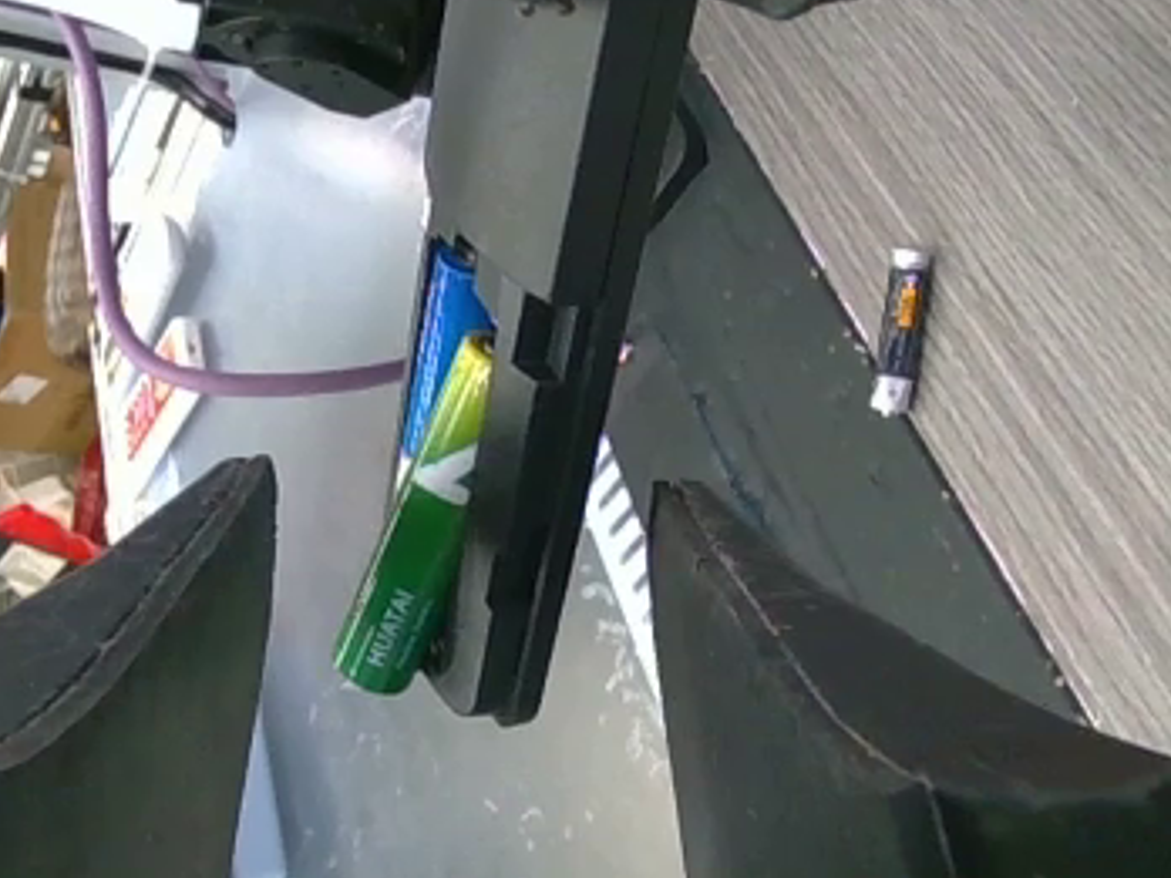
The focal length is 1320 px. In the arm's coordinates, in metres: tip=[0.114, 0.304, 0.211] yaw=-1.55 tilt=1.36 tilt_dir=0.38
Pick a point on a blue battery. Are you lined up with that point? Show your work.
Blue battery: pixel (452, 314)
Going straight down, the gripper lands at: (458, 487)
Offset right in the picture ~ 0.011 m
Offset up in the picture ~ 0.016 m
Picture right, in the arm's axes = (cos(yaw), sin(yaw)) = (cos(-1.55), sin(-1.55)) = (0.021, -1.000)
Picture up, in the arm's axes = (-sin(yaw), cos(yaw)) = (1.000, 0.021)
Move = offset right * picture right + offset up * picture up = 0.011 * (0.021, -1.000) + 0.016 * (1.000, 0.021) = (0.016, -0.011) m
Target = tip + move = (0.114, 0.304) + (0.016, -0.011) = (0.130, 0.293) m
Distance to move = sqrt(0.016**2 + (-0.011)**2) = 0.019 m
Lined up (within 0.02 m)? 0.019 < 0.02, so yes
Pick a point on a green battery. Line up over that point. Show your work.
Green battery: pixel (405, 590)
Going straight down, the gripper lands at: (458, 487)
Offset right in the picture ~ 0.000 m
Offset up in the picture ~ -0.012 m
Picture right, in the arm's axes = (cos(yaw), sin(yaw)) = (cos(-1.55), sin(-1.55)) = (0.021, -1.000)
Picture up, in the arm's axes = (-sin(yaw), cos(yaw)) = (1.000, 0.021)
Move = offset right * picture right + offset up * picture up = 0.000 * (0.021, -1.000) + (-0.012) * (1.000, 0.021) = (-0.012, 0.000) m
Target = tip + move = (0.114, 0.304) + (-0.012, 0.000) = (0.102, 0.304) m
Distance to move = sqrt((-0.012)**2 + 0.000**2) = 0.012 m
Already lined up (within 0.02 m)? 0.012 < 0.02, so yes
